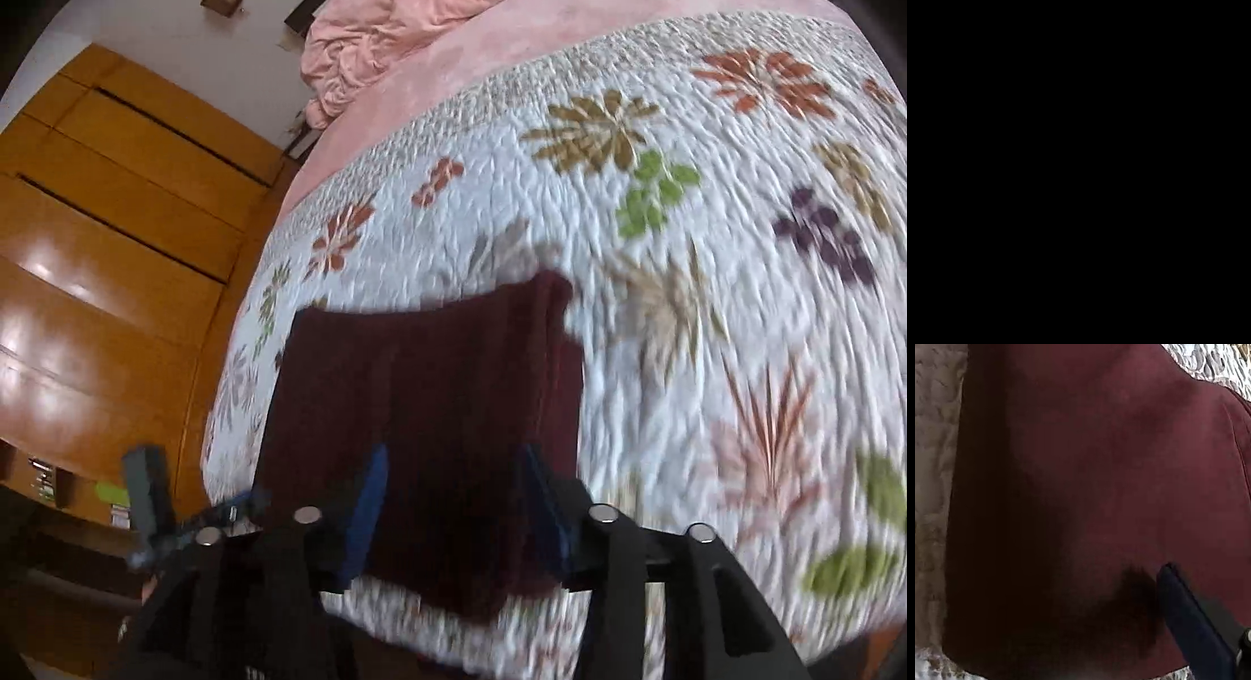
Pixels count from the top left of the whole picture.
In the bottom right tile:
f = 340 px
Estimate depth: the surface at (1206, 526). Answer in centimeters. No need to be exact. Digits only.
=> 16
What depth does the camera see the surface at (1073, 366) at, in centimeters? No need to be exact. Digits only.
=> 15
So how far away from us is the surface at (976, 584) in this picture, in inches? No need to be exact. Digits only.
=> 5
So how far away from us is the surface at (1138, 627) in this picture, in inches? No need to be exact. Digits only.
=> 5
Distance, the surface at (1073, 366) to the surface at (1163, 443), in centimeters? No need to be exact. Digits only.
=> 6
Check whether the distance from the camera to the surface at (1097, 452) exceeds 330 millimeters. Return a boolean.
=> False
